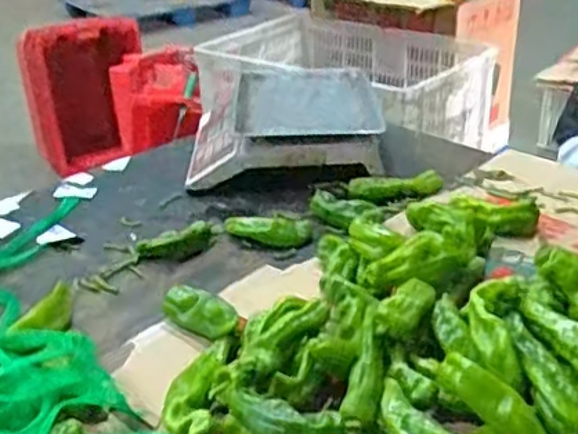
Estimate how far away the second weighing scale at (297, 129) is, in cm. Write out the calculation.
Edges: (198, 125), (385, 125)
Real size: about 33.7 cm
Size in the image = 385 - 198 = 187 px
Focal length: about 790 px
Distance = focal length * real size / size in the image = 790 * 33.7 / 187 = 142.4 cm
